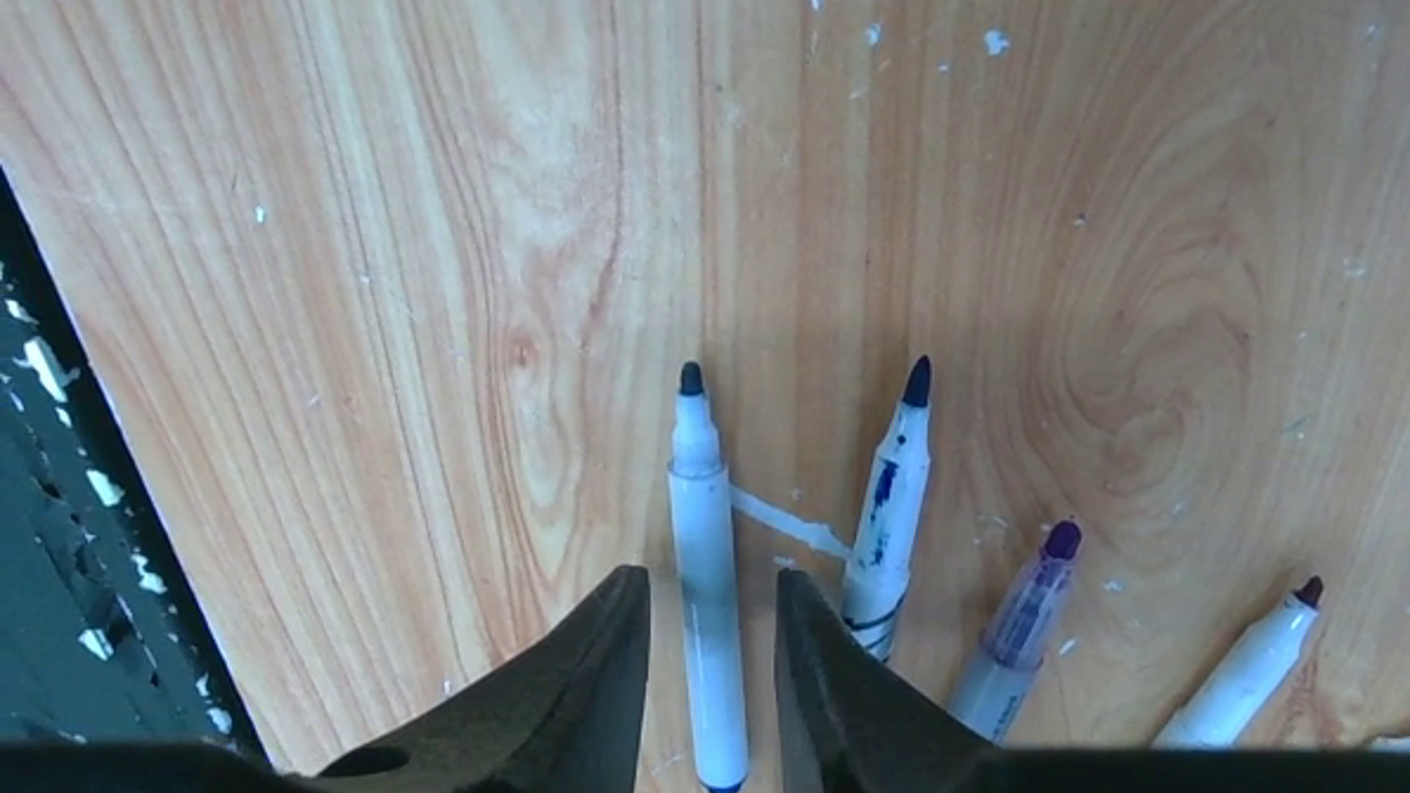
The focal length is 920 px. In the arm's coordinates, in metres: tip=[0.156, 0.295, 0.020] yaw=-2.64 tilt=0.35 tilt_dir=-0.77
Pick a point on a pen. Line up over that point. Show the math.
Pen: pixel (696, 472)
Spot straight below the gripper: (710, 593)
Gap right in the picture ≈ -0.001 m
Gap up in the picture ≈ 0.022 m
Picture right, in the arm's axes = (cos(yaw), sin(yaw)) = (cos(-2.64), sin(-2.64)) = (-0.877, -0.481)
Picture up, in the arm's axes = (-sin(yaw), cos(yaw)) = (0.481, -0.877)
Move = gap right × picture right + gap up × picture up = -0.001 × (-0.877, -0.481) + 0.022 × (0.481, -0.877) = (0.011, -0.019) m
New position = tip + move = (0.156, 0.295) + (0.011, -0.019) = (0.167, 0.276) m
Distance to move = √(0.011² + (-0.019)²) = 0.022 m
Lined up to begin with (within 0.02 m)? 0.022 ≥ 0.02, so no
